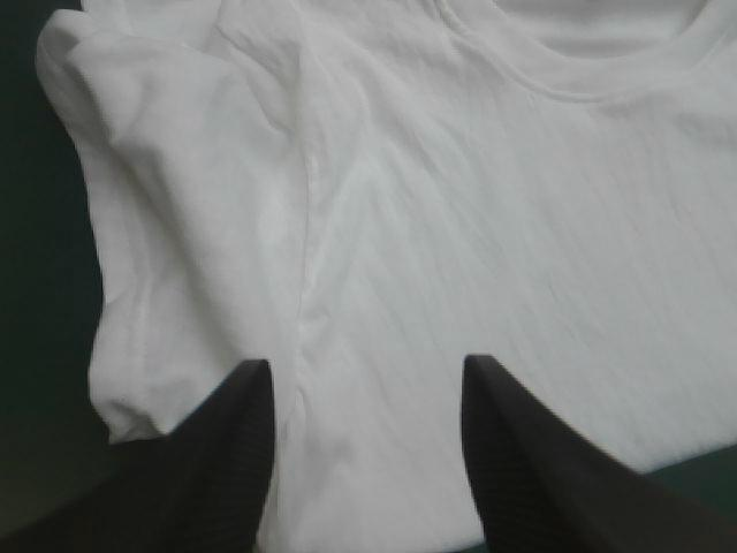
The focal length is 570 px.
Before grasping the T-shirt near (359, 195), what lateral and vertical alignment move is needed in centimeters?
left: 0.2 centimetres, then up: 0.1 centimetres

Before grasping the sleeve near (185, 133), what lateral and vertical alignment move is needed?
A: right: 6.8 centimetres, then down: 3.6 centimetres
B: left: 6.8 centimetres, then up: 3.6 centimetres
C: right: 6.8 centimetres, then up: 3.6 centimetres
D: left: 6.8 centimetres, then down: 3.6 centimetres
B

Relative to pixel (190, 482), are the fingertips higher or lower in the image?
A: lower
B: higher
B

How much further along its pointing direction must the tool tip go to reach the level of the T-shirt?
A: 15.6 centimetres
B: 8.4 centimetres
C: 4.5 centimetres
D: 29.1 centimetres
A

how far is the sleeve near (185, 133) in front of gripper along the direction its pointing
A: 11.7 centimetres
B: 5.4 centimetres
A

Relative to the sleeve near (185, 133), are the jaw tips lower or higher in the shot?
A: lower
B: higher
A

